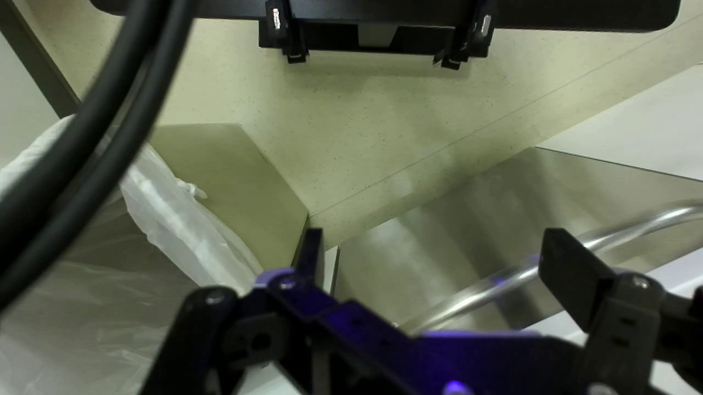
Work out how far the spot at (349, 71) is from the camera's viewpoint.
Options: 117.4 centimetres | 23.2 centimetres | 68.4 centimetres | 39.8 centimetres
117.4 centimetres
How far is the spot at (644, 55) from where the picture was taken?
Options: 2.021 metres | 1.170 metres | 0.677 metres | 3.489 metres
1.170 metres
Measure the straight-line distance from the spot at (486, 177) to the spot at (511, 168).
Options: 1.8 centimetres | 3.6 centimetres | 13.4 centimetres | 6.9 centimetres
6.9 centimetres
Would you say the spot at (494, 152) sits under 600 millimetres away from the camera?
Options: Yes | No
No
